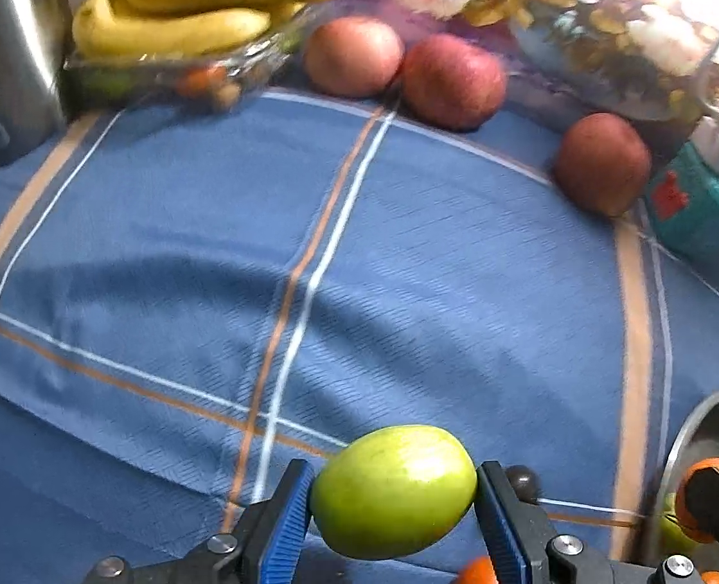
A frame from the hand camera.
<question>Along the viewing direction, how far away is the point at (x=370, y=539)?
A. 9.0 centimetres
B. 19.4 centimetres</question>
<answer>A</answer>
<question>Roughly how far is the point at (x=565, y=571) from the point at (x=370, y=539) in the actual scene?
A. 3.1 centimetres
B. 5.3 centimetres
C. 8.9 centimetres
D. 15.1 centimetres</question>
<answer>B</answer>
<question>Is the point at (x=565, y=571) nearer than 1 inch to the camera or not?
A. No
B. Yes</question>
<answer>A</answer>
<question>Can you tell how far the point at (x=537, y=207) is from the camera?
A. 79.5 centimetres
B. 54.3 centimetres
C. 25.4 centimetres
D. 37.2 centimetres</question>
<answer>C</answer>
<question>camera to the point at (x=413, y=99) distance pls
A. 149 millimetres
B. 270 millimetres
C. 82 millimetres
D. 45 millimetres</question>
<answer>B</answer>
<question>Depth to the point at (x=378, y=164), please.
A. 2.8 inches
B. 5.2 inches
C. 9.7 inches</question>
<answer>C</answer>
